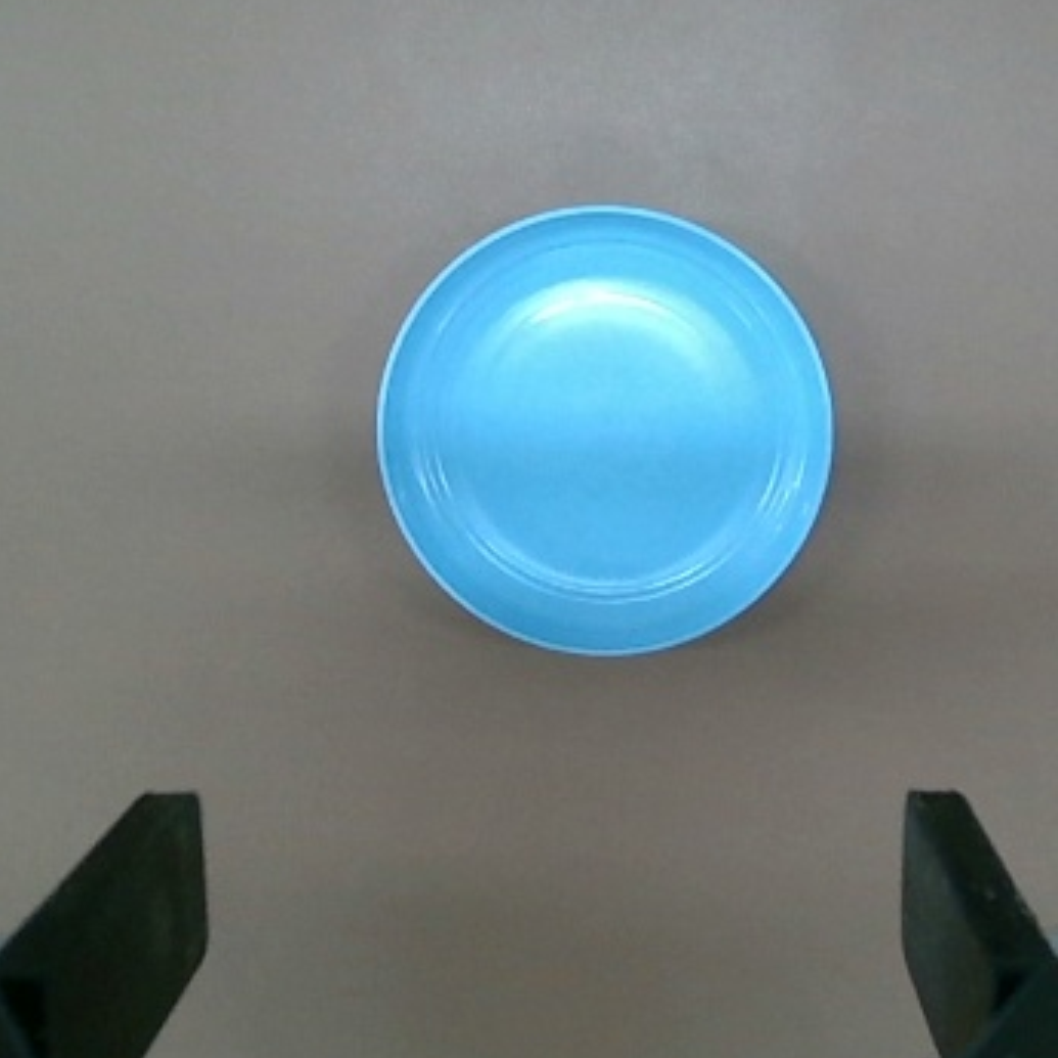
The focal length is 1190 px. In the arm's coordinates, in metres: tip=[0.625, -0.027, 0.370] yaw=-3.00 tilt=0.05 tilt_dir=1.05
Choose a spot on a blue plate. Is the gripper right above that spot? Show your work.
Blue plate: at (602, 427)
Going straight down, the gripper lands at: (634, 403)
Error right in the picture ~ -0.015 m
Error up in the picture ~ -0.011 m
Picture right, in the arm's axes = (cos(yaw), sin(yaw)) = (cos(-3.00), sin(-3.00)) = (-0.990, -0.141)
Picture up, in the arm's axes = (-sin(yaw), cos(yaw)) = (0.141, -0.990)
Move = error right * picture right + error up * picture up = -0.015 * (-0.990, -0.141) + (-0.011) * (0.141, -0.990) = (0.013, 0.013) m
Target = tip + move = (0.625, -0.027) + (0.013, 0.013) = (0.638, -0.014) m
Distance to move = sqrt(0.013**2 + 0.013**2) = 0.018 m
Lined up (within 0.02 m)? 0.018 < 0.02, so yes
